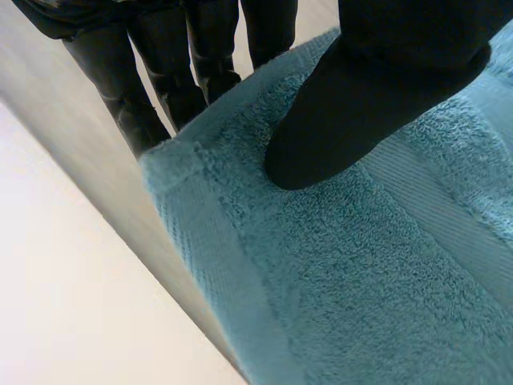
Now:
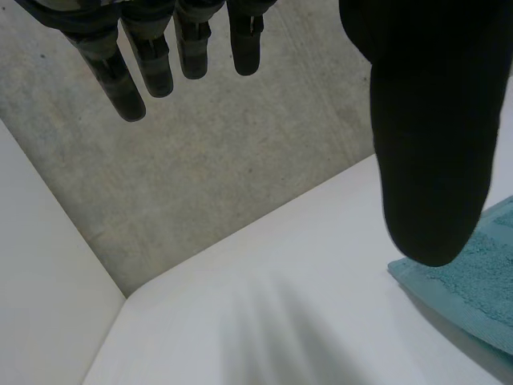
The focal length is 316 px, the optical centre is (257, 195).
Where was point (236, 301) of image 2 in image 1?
out of view
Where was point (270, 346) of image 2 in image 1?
out of view
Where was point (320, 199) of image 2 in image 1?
out of view
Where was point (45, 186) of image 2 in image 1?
[202, 333]
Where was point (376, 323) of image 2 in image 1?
out of view
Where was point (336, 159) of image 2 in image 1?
out of view
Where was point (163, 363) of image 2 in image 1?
out of view
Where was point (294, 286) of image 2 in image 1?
out of view
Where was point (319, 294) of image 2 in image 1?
out of view
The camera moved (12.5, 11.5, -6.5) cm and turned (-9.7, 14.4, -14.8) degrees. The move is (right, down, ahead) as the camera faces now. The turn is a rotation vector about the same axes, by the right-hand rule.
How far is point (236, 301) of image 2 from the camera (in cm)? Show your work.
Match in image 1: out of view, so can't triangulate
Depth by eye ≈ 40.1 cm
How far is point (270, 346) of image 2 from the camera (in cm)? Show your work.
Match in image 1: out of view, so can't triangulate
Depth by eye ≈ 29.4 cm
